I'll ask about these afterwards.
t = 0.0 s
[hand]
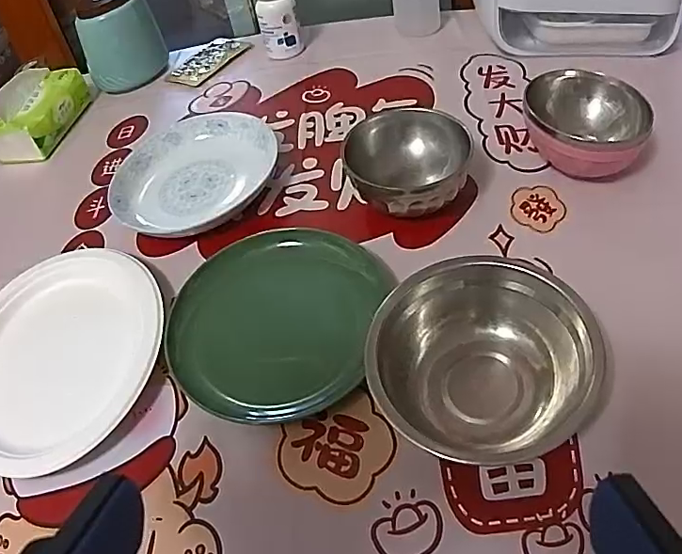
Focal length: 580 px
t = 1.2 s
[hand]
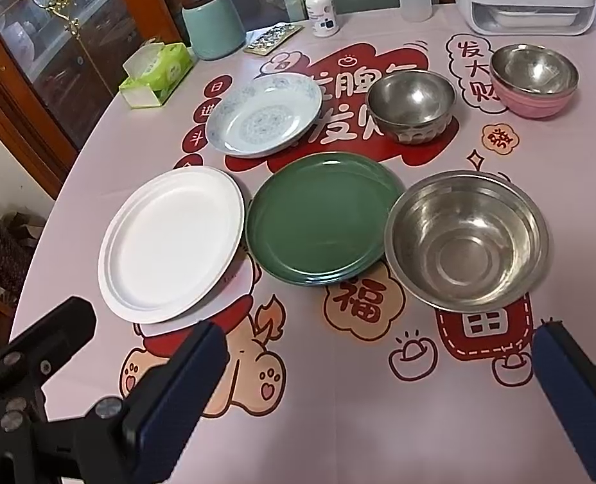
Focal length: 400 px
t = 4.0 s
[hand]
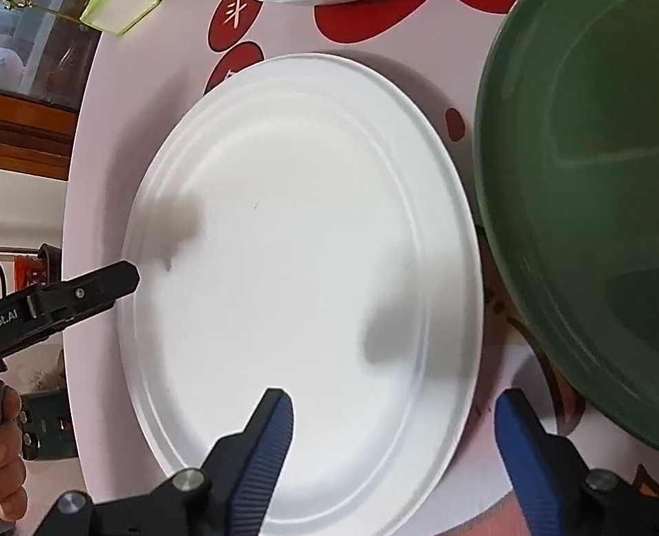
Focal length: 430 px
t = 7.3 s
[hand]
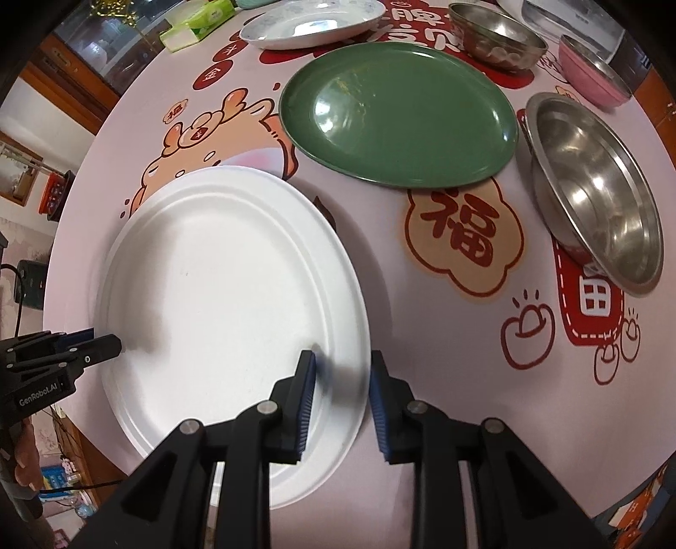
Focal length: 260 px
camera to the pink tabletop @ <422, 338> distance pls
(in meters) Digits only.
0.134
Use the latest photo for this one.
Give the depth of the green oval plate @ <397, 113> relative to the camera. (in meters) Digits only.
0.153
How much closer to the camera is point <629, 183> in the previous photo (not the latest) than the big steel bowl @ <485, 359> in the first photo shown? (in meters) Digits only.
0.300
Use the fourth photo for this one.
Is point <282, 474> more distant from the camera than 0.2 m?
no
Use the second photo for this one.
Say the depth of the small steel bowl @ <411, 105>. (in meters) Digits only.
0.462
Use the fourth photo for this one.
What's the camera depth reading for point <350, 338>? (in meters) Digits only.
0.119
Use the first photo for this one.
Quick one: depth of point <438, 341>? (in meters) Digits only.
0.399
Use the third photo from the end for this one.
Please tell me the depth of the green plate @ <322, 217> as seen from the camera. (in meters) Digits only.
0.441
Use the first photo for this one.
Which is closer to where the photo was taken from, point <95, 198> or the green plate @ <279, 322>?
green plate @ <279, 322>
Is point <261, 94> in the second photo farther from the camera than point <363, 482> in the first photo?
yes
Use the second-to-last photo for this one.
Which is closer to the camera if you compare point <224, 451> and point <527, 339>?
point <224, 451>
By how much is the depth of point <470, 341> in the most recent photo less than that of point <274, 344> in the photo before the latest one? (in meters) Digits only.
0.052
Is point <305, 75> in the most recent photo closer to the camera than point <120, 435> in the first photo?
yes
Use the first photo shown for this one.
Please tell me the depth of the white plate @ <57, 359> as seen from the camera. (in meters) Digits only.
0.459
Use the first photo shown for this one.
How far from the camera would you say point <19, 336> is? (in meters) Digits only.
0.486
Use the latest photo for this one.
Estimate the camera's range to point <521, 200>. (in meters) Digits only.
0.137
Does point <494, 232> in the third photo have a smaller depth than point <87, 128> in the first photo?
yes
